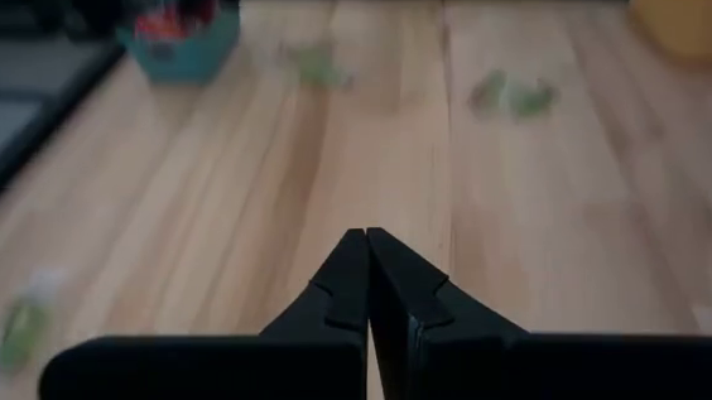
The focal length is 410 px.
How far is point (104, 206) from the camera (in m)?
0.341
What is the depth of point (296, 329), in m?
0.059
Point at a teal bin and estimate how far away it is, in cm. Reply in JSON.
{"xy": [174, 59], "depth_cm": 43.1}
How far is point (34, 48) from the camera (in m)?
2.292
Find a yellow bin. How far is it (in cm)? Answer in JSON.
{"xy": [688, 28], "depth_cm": 39.2}
